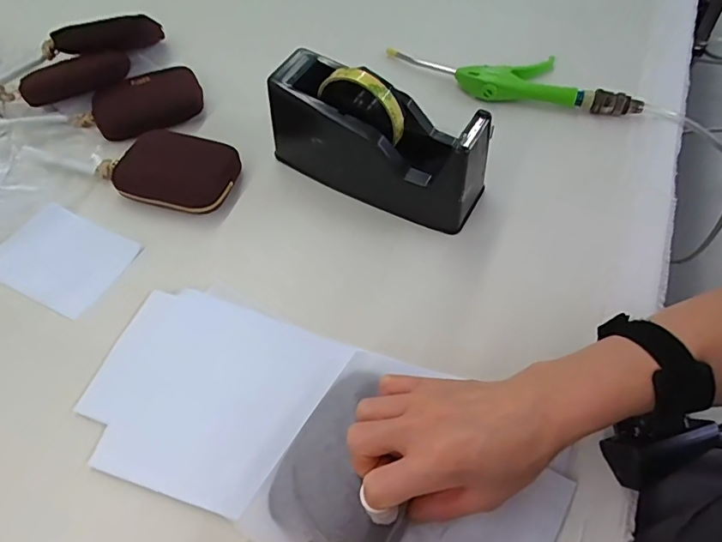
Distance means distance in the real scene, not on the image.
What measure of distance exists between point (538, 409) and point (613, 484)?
0.316ft

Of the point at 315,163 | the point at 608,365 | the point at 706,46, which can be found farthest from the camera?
the point at 706,46

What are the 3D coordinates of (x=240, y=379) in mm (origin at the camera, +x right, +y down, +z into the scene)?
(-94, 85, 377)

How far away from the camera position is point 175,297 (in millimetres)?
408

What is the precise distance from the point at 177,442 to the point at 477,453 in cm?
21.6

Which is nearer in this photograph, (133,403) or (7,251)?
(133,403)

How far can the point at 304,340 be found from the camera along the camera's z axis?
1.277 feet

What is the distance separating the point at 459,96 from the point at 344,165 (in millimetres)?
190

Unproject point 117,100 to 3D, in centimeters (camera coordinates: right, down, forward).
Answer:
(-26.1, -18.3, 51.7)

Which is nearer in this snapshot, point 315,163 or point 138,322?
point 138,322

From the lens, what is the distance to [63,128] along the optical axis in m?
0.516

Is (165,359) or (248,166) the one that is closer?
(165,359)

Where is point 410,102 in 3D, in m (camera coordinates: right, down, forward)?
(0.043, -0.148, 0.422)

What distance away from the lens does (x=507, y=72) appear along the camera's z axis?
0.509 m

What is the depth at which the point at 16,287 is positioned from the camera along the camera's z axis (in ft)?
1.372

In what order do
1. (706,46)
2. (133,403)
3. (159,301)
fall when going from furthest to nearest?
(706,46) → (159,301) → (133,403)

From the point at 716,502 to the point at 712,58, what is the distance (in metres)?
1.819

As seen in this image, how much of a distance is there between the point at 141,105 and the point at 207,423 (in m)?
0.350

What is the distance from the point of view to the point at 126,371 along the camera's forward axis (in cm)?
37.6

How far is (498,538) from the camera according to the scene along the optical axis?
0.312 m

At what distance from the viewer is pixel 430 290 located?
0.453m

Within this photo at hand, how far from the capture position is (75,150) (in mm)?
513

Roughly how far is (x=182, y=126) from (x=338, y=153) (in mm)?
199
